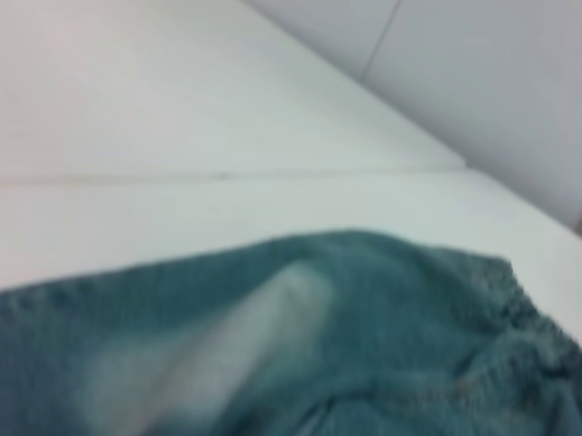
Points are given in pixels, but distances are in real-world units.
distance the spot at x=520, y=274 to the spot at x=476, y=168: 29 cm
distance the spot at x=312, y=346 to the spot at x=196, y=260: 9 cm
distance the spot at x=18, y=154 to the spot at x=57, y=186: 4 cm
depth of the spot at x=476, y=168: 95 cm
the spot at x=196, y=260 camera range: 41 cm
